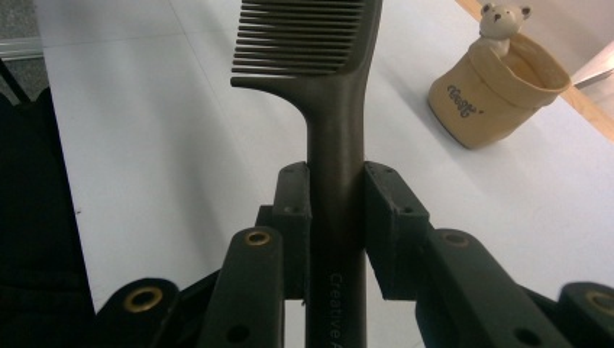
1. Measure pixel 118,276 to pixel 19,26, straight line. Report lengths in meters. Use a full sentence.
In the real scene, pixel 118,276 and pixel 19,26 are separated by 1.343 meters, point to point.
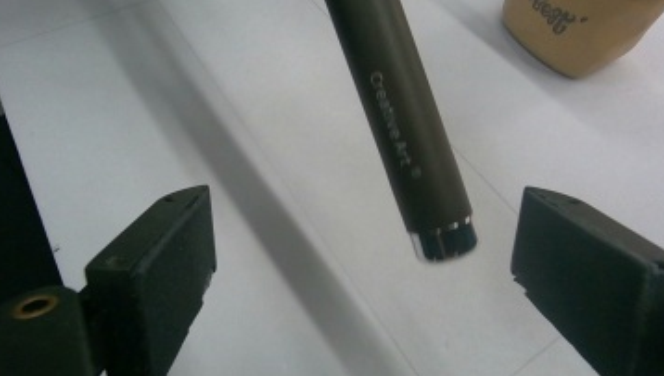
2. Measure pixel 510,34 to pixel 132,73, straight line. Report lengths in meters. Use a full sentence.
In the real scene, pixel 510,34 and pixel 132,73 are separated by 0.248 meters, point to point.
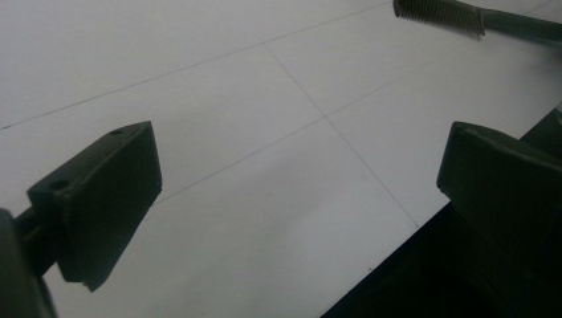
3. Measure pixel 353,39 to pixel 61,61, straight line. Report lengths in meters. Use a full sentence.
In the real scene, pixel 353,39 and pixel 61,61 are separated by 0.251 meters, point to point.
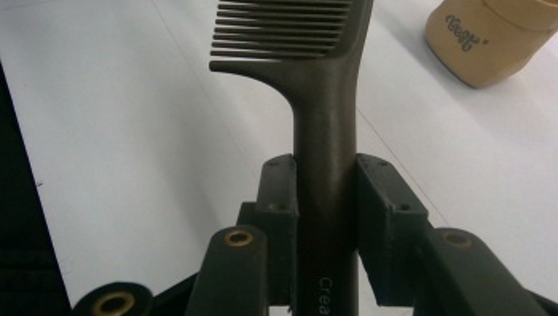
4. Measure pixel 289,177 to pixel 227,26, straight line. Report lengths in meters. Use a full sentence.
In the real scene, pixel 289,177 and pixel 227,26 are separated by 0.044 meters, point to point.
